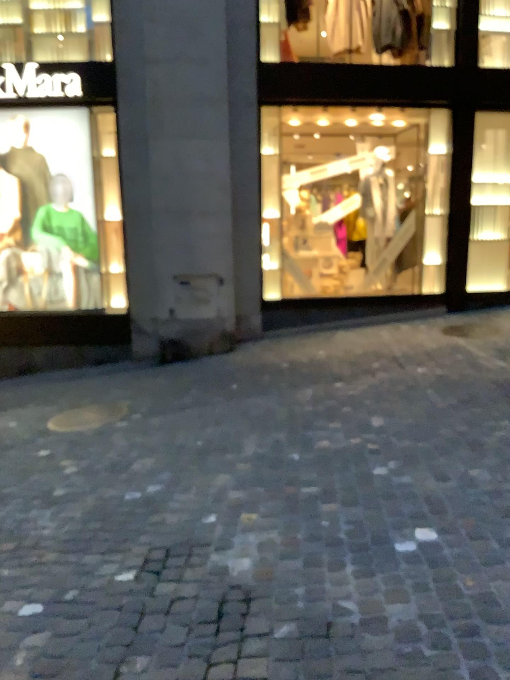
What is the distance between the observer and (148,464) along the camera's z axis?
380cm

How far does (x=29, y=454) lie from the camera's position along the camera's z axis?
433cm

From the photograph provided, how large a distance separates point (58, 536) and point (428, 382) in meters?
3.18

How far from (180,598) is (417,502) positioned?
1232 millimetres

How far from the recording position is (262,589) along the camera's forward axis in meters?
2.27

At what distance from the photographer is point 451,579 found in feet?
7.16

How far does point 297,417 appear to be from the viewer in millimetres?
4445

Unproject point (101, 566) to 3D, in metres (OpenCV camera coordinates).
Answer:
(-0.68, 1.04, 2.58)

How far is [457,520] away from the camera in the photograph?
259 centimetres

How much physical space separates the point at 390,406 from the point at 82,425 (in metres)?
2.59

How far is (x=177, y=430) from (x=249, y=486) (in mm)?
1331

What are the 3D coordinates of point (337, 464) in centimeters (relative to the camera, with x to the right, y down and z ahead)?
(50, 79, 343)

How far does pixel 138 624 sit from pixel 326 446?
6.16 feet

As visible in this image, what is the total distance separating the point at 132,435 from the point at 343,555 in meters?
2.43

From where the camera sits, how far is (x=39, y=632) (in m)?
2.17

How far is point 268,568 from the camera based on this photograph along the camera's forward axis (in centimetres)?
241

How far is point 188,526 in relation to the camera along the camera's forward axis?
2869mm

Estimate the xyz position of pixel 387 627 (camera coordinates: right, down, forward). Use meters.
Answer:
(0.46, 1.01, 1.97)
